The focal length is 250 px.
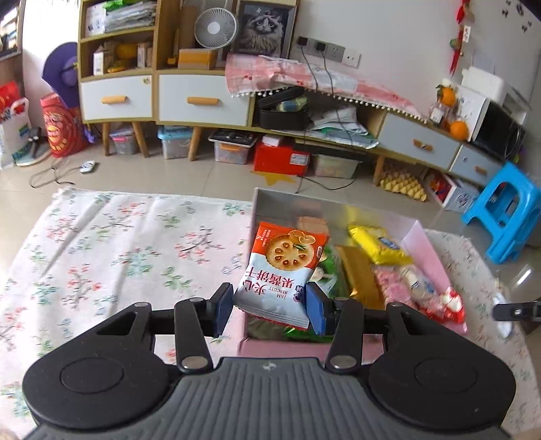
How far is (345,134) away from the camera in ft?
2.97

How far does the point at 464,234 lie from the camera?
1004 mm

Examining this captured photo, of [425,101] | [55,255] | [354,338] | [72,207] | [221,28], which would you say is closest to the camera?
[354,338]

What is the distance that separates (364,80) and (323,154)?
1.286 ft

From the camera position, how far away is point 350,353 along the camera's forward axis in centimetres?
6.3

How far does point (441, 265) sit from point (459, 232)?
105.3 centimetres

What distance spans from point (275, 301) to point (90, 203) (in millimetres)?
314

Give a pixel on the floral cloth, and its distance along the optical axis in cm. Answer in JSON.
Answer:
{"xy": [118, 250], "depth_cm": 25.5}

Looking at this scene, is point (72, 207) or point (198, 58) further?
point (198, 58)

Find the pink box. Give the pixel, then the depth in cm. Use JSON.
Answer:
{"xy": [424, 249], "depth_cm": 31.0}

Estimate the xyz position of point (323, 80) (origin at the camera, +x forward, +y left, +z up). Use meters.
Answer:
(0.814, -0.207, 0.565)

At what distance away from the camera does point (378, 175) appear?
1107mm

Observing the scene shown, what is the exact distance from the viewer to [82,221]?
0.27 m

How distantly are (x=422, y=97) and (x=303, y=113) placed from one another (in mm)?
746

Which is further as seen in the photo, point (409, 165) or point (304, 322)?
point (409, 165)

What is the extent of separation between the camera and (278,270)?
0.15m

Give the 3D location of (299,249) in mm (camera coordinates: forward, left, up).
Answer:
(159, -20, -13)

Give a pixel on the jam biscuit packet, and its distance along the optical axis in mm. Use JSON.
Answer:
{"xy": [282, 271], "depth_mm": 154}

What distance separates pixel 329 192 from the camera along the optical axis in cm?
101.9

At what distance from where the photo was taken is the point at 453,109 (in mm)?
907
